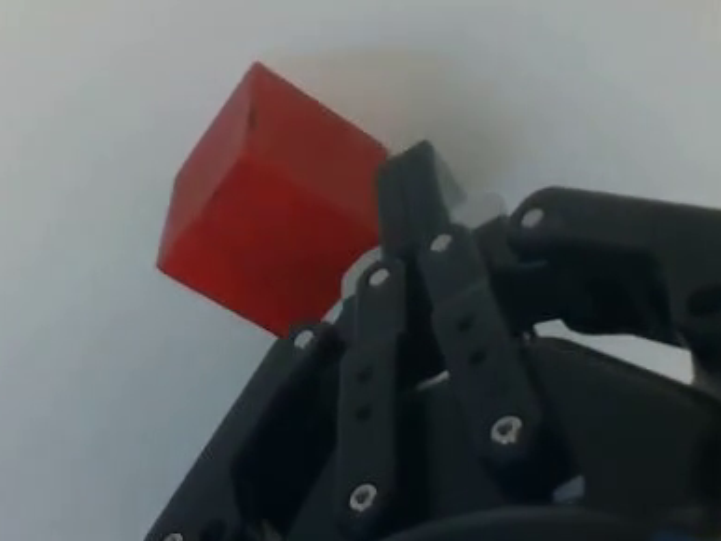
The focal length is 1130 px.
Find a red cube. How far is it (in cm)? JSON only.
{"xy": [271, 219], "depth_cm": 29.7}
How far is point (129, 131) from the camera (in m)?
0.353
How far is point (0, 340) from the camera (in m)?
0.418
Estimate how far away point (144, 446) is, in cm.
45.3
